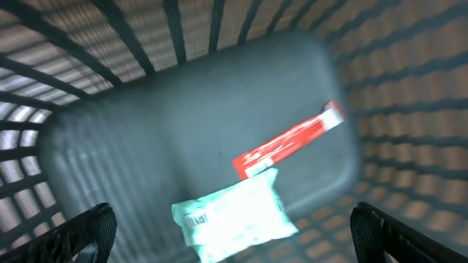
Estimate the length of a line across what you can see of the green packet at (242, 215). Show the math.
True size ≈ 13.0 cm
Endpoints: (184, 236), (280, 202)
Size in pixels = √((280 − 184)² + (236 − 202)²) = 102 px
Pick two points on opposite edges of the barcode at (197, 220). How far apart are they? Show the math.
True size ≈ 2.5 cm
Endpoints: (187, 222), (207, 219)
Size in pixels = √((207 − 187)² + (222 − 219)²) = 20 px
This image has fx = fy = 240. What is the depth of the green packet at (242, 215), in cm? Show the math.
Depth = focal length × true size ÷ size in pixels = 240 × 13.0 ÷ 102 = 30.6 cm
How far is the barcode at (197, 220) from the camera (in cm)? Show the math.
Depth = focal length × true size ÷ size in pixels = 240 × 2.5 ÷ 20 = 30.0 cm
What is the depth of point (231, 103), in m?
0.298
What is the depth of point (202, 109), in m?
0.291
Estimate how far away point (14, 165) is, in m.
0.216
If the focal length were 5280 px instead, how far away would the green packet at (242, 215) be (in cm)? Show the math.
Depth = focal length × true size ÷ size in pixels = 5280 × 13.0 ÷ 102 = 672.9 cm
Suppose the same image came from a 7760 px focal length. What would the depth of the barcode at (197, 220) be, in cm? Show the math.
Depth = focal length × true size ÷ size in pixels = 7760 × 2.5 ÷ 20 = 970.0 cm
